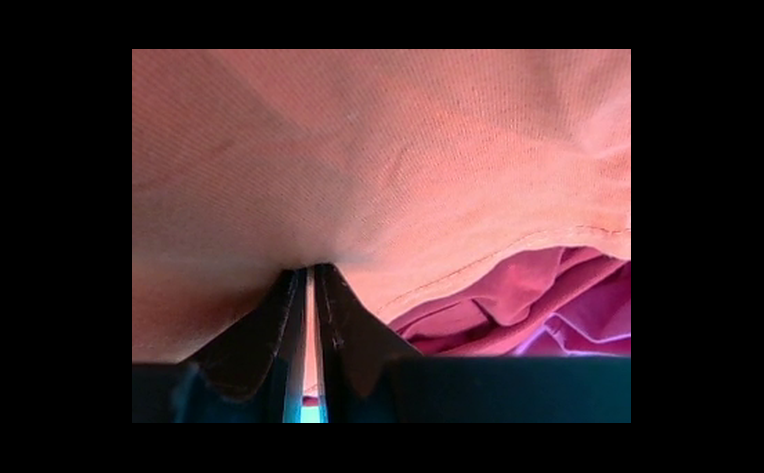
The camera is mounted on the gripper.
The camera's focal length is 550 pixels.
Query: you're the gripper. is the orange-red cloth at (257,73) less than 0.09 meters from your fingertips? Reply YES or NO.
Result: YES
